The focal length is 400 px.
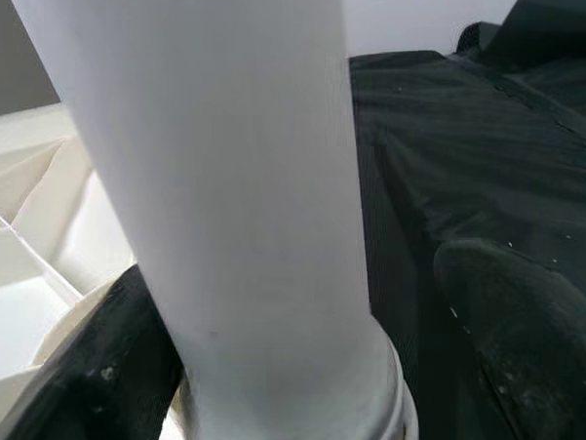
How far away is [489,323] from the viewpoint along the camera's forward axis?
0.239ft

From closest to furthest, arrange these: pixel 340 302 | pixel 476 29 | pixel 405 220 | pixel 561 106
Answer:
pixel 340 302
pixel 405 220
pixel 561 106
pixel 476 29

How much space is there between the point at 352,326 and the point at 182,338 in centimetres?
2.8

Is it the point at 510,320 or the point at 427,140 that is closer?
the point at 510,320

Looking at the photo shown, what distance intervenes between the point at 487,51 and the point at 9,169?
487mm

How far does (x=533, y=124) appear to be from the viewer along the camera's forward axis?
0.968 ft

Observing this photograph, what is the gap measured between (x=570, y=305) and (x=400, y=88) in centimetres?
38.7

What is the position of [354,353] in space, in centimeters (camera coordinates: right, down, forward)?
(1.1, 2.3, 6.7)

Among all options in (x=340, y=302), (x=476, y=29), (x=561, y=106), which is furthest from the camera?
(x=476, y=29)

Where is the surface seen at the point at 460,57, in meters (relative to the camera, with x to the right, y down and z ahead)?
(0.209, -0.203, 0.484)

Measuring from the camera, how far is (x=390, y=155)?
282mm

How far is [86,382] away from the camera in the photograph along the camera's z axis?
5.6 cm

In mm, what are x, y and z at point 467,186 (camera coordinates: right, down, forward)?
(107, -20, 238)

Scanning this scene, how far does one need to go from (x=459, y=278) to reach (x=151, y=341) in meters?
0.062

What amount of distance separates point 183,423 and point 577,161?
26.7 cm

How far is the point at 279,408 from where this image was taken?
0.065 metres

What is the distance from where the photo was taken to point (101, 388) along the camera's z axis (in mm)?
56

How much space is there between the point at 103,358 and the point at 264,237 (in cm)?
3.0

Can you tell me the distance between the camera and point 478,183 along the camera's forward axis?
0.786ft

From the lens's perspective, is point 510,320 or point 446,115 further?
point 446,115

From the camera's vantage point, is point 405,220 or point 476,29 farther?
point 476,29

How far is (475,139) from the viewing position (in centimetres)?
29.0

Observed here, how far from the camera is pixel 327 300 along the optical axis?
0.197 feet
